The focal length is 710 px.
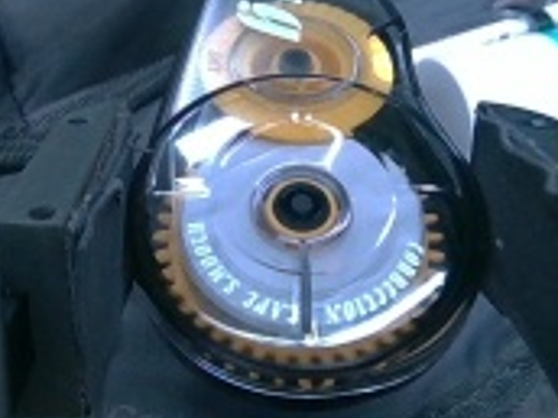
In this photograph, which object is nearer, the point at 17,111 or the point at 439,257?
the point at 439,257

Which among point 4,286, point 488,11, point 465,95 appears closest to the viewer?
point 4,286

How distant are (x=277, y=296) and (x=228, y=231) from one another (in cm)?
1.0

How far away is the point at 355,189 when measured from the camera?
9.0cm

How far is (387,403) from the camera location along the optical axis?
5.02 inches

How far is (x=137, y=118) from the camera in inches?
5.75

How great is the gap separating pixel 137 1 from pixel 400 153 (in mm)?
78

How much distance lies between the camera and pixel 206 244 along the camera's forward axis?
0.089 metres

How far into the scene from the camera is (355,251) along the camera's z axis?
89mm

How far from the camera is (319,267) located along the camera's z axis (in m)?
0.088

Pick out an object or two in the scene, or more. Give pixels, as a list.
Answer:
- clear correction tape dispenser (300, 209)

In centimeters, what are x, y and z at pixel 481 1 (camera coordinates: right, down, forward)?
(5.2, -5.4, 18.0)

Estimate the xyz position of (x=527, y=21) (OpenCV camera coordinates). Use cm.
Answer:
(5.8, -4.4, 16.5)

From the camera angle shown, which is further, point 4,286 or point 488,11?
point 488,11

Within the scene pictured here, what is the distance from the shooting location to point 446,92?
5.66 inches

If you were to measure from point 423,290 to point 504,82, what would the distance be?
0.068 m

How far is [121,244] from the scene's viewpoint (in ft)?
0.296
